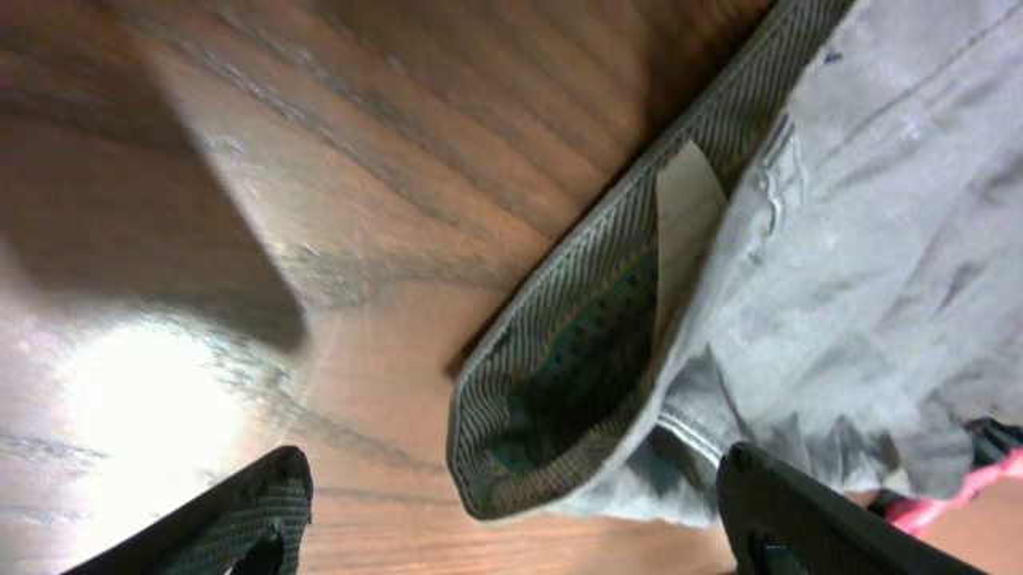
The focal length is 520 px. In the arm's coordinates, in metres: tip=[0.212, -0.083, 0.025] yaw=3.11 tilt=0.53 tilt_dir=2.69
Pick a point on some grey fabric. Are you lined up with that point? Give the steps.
Grey fabric: pixel (907, 85)
Spot straight below the gripper: (432, 337)
Error right in the picture ≈ 0.146 m
Error up in the picture ≈ 0.041 m
Picture right, in the arm's axes = (cos(yaw), sin(yaw)) = (cos(3.11), sin(3.11)) = (-1.000, 0.032)
Picture up, in the arm's axes = (-sin(yaw), cos(yaw)) = (-0.032, -1.000)
Move = error right × picture right + error up × picture up = 0.146 × (-1.000, 0.032) + 0.041 × (-0.032, -1.000) = (-0.147, -0.036) m
Goal = tip + move = (0.212, -0.083) + (-0.147, -0.036) = (0.065, -0.119) m
Distance to move = √((-0.147)² + (-0.036)²) = 0.151 m
Lined up (within 0.02 m)? 0.151 ≥ 0.02, so no
